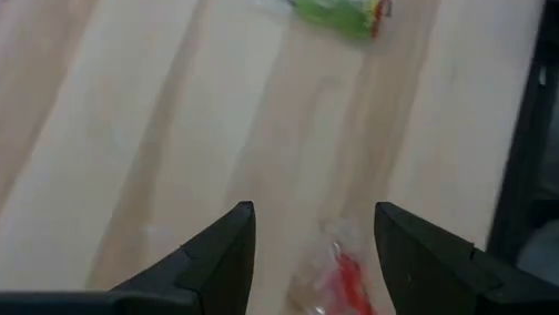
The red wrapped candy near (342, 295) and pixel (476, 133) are 0.114 m apart.
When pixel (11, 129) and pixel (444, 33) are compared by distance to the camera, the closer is pixel (11, 129).
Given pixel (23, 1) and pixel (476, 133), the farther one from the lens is pixel (476, 133).
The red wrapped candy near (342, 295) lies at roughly 0.176 m from the camera.
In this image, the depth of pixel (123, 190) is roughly 0.169 m.
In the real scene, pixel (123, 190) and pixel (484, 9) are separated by 0.218 m, point to point.
